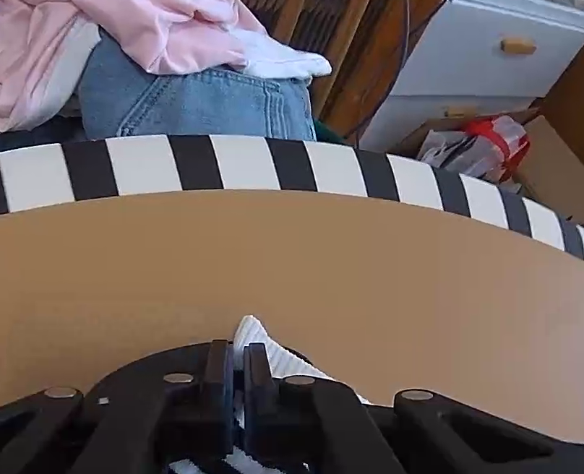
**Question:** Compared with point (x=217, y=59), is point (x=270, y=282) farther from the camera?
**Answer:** No.

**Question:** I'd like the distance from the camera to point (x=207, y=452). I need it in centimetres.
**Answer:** 9.1

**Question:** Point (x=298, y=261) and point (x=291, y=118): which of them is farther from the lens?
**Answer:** point (x=291, y=118)

